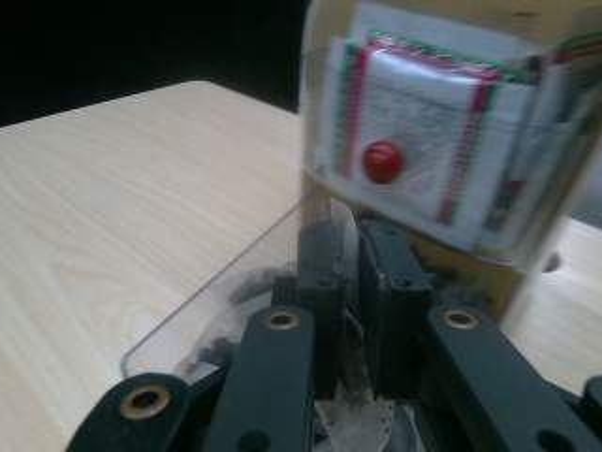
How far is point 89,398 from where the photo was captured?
222 mm

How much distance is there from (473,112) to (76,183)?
1.227 feet

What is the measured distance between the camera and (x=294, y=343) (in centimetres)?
6.5

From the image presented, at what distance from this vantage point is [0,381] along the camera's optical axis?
0.749 feet

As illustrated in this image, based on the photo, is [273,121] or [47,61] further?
[47,61]

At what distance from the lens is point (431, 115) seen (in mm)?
148

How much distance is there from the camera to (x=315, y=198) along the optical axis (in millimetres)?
236

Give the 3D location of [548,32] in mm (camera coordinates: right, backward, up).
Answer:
(83, -135, 65)

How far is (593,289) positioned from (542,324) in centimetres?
6.9

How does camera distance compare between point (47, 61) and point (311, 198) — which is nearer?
point (311, 198)

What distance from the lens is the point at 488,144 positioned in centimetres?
14.2

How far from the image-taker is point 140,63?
2.677 feet

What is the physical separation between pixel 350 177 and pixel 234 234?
174mm

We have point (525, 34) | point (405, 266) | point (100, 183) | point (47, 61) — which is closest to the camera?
point (405, 266)

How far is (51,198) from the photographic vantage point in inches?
14.59

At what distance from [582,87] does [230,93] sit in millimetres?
538

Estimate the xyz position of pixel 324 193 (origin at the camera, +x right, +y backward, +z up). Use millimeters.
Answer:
(14, -234, 19)

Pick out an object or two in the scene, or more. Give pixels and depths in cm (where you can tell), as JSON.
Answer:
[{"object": "red knob", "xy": [380, 164], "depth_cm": 15.8}, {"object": "thin translucent tea bag", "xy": [339, 226]}]
